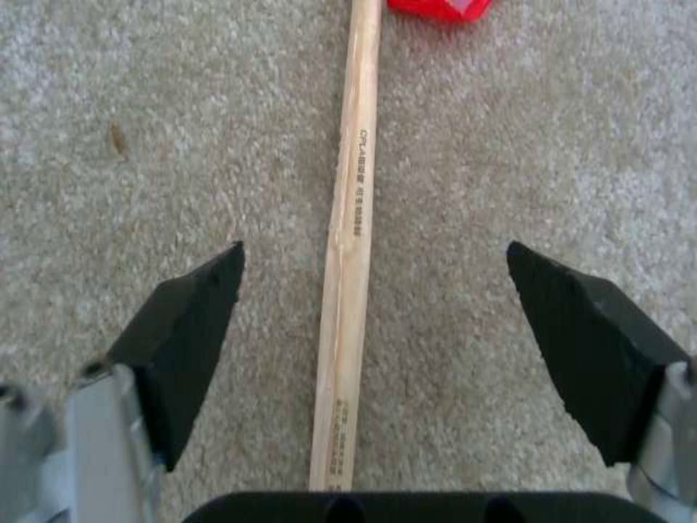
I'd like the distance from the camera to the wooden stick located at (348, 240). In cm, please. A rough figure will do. Roughly 14 centimetres.
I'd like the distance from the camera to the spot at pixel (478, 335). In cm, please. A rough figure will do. Roughly 15 centimetres.
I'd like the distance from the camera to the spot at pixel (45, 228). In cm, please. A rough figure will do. Roughly 15 centimetres.
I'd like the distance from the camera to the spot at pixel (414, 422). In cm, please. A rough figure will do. Roughly 14 centimetres.
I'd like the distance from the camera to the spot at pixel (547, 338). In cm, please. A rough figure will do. Roughly 11 centimetres.
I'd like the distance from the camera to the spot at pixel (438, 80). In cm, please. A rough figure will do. Roughly 18 centimetres.
